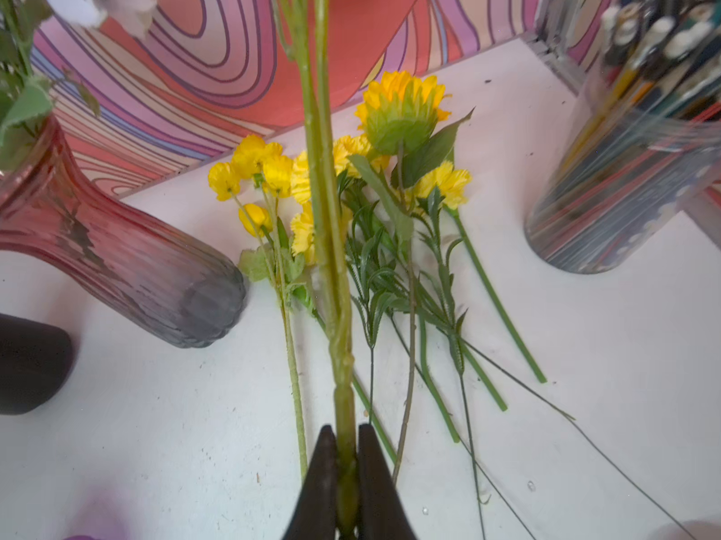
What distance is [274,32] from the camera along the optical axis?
389mm

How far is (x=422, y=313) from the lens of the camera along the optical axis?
0.26 metres

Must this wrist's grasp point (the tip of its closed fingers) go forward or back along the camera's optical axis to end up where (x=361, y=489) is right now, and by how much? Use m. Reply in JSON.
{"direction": "back", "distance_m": 0.025}

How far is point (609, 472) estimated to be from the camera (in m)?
0.22

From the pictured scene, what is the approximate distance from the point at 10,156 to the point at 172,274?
0.424 ft

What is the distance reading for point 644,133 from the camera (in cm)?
16.3

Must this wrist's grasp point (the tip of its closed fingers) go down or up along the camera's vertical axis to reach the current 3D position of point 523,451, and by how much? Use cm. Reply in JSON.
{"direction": "down", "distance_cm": 7.7}

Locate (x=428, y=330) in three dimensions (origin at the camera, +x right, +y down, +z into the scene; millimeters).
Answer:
(62, 53, 289)

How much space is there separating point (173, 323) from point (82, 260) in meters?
0.09

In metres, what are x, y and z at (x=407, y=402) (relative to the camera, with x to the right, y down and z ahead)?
(0.037, 0.101, 0.252)

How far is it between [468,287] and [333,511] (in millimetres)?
261

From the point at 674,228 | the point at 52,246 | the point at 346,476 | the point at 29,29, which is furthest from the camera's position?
the point at 674,228

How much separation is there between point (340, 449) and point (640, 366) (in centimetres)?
27.3

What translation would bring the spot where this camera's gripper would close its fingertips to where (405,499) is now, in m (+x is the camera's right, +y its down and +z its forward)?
(0.039, 0.116, 0.142)

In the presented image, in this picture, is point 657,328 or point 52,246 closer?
point 52,246

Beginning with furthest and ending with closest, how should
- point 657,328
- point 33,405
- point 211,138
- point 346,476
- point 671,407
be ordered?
point 211,138 > point 33,405 > point 657,328 > point 671,407 > point 346,476

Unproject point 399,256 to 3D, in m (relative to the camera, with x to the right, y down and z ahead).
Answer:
(0.039, -0.013, 0.315)

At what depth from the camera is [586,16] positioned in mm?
386

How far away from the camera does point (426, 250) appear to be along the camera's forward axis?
0.32 meters

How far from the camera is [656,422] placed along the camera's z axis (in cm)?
22.8

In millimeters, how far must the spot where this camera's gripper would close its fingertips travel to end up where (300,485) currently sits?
206

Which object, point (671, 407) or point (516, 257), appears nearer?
point (671, 407)

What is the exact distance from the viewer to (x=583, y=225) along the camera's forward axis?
23.6cm

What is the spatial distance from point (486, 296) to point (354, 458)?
24.3 centimetres

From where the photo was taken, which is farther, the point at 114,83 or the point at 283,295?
the point at 114,83

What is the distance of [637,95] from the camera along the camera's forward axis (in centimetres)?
15.8

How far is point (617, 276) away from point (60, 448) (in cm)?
58.3
